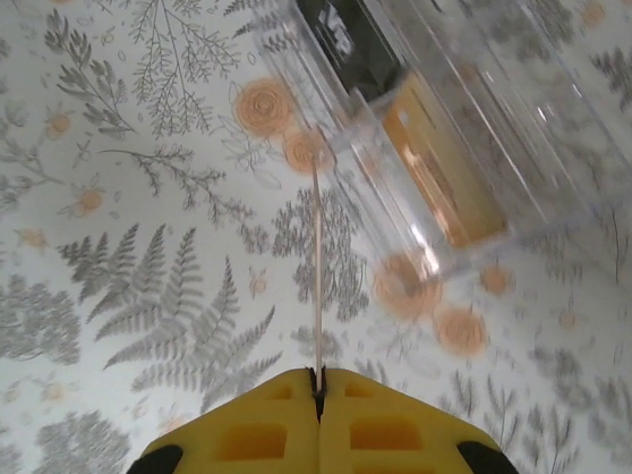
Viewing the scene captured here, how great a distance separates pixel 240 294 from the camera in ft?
0.909

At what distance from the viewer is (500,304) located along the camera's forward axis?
272 millimetres

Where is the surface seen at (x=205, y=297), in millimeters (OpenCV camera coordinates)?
(-69, 38, 278)

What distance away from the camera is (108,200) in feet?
0.939

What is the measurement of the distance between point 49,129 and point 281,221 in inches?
6.72

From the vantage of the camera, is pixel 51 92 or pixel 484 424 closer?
pixel 484 424

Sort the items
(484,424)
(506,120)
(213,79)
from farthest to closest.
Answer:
(213,79)
(484,424)
(506,120)

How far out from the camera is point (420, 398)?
0.267m

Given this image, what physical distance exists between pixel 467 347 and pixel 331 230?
109 millimetres

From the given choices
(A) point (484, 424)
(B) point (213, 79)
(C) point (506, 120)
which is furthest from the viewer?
(B) point (213, 79)

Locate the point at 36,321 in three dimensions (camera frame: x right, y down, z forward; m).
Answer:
(-0.178, 0.054, 0.279)

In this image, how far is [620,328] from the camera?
268mm

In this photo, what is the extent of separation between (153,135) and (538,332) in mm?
274

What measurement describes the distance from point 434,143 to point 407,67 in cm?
3.9

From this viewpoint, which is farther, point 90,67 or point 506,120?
point 90,67

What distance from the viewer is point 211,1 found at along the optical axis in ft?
0.983

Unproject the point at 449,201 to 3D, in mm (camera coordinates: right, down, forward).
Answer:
(69, -19, 231)

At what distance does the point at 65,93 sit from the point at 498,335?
324 millimetres

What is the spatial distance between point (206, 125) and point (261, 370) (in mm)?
161

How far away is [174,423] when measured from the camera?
0.270 meters

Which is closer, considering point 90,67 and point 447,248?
point 447,248

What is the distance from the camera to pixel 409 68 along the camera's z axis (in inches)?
8.36

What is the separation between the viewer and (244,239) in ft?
0.921
